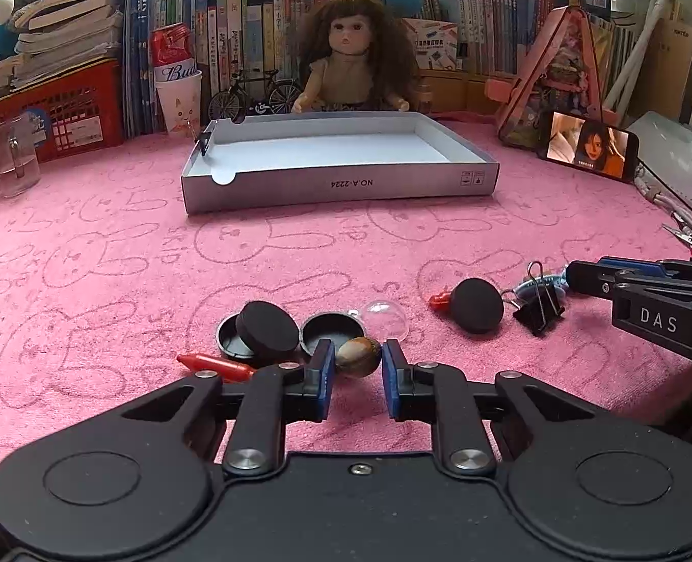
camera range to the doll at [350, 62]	0.505 metres
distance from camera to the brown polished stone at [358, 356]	0.151 metres
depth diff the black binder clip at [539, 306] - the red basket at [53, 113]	-0.244 metres
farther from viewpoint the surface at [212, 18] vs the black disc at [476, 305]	The surface at [212, 18]
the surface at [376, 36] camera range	0.477 metres
